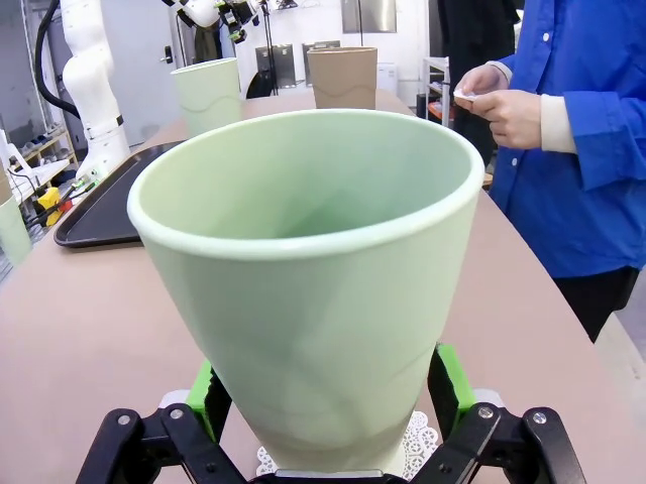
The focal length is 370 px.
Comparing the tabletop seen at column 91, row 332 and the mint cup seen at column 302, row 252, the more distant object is the tabletop.
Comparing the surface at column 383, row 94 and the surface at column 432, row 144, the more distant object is the surface at column 383, row 94.
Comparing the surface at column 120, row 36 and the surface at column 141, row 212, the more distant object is the surface at column 120, row 36.
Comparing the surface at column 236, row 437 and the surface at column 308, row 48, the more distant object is the surface at column 308, row 48.
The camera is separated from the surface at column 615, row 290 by 424 mm.
